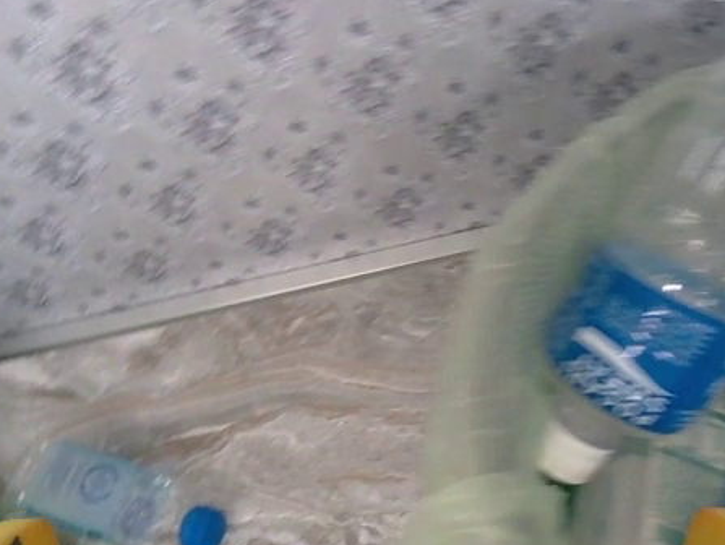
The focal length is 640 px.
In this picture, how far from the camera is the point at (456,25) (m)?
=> 0.413 m
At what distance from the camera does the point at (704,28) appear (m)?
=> 0.439 m
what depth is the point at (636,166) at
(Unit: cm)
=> 23.3 cm
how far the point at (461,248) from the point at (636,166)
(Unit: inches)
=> 12.7 in
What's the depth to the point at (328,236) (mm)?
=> 567 mm
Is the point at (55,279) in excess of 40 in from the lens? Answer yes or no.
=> No
